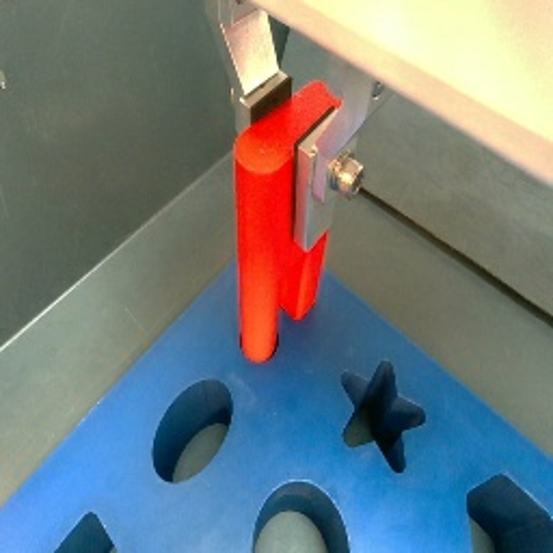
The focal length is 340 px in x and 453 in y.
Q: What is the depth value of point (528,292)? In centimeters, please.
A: 27.2 centimeters
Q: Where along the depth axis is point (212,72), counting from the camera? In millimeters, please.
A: 317 millimeters
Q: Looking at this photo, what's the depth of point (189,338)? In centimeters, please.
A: 19.7 centimeters
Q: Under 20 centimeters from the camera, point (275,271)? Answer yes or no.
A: yes
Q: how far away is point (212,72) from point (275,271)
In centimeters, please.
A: 23.0 centimeters
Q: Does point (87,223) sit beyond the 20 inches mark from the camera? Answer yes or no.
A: no
